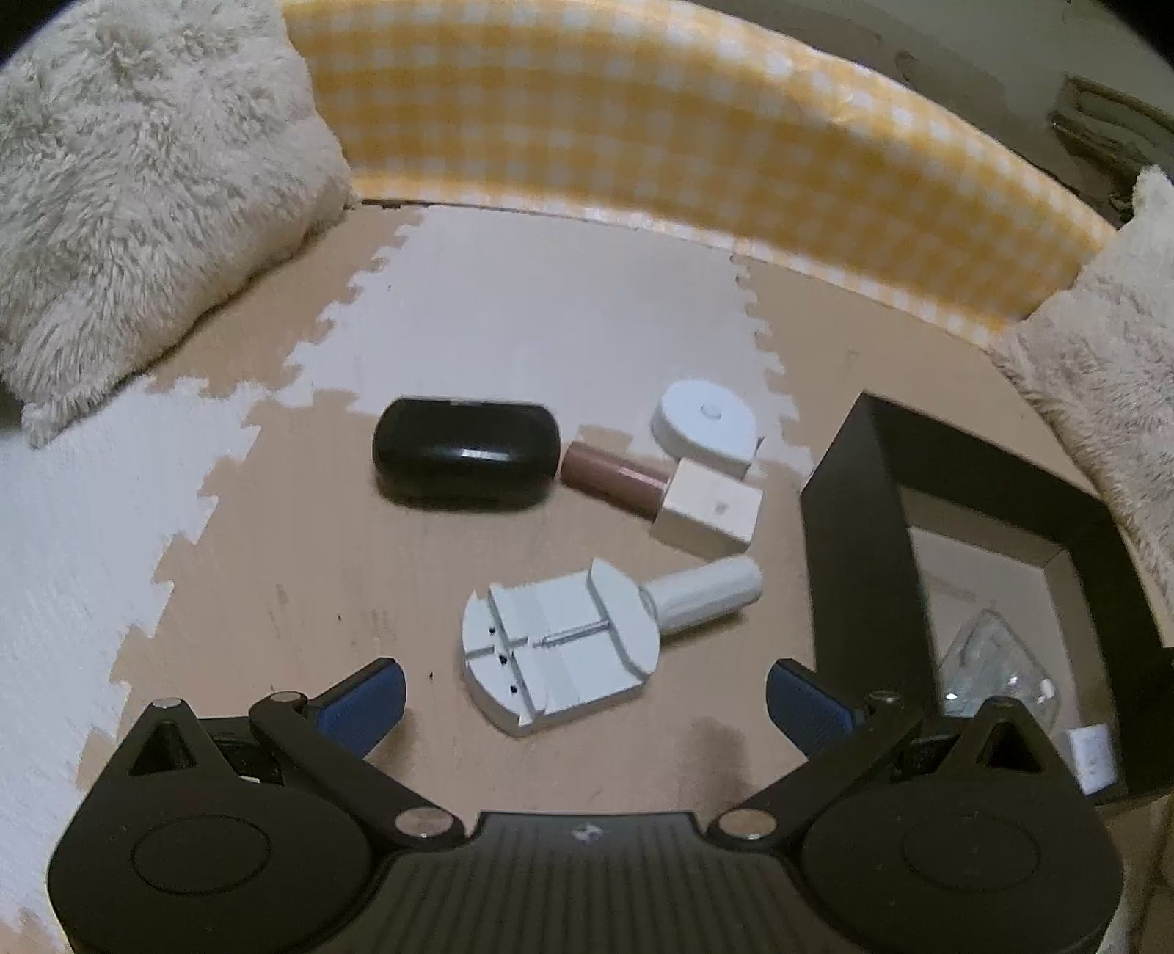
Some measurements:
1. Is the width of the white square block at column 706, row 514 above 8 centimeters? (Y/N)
N.
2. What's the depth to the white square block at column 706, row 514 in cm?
Around 21.3 centimeters.
